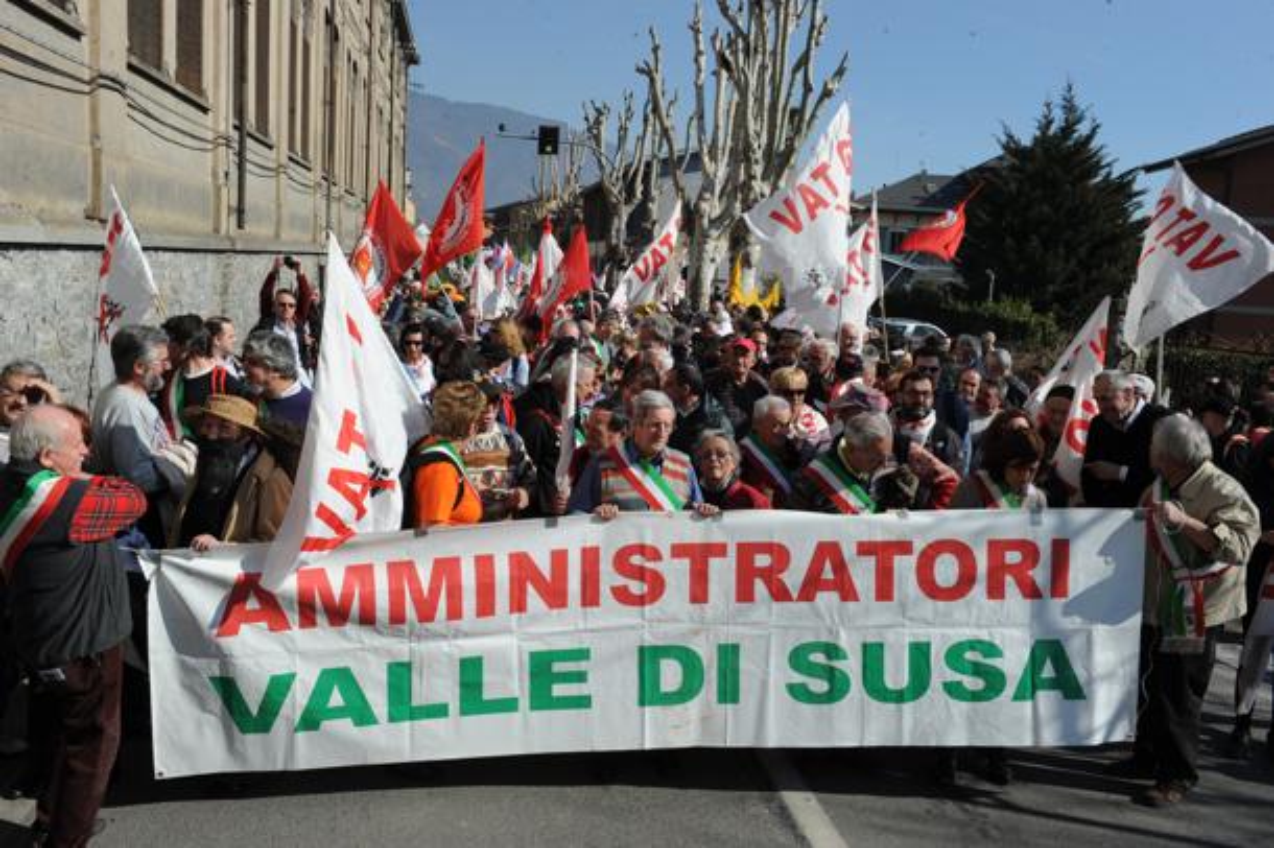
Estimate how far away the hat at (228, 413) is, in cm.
460.0
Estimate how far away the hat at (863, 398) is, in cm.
515.0
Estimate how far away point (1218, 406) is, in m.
6.435
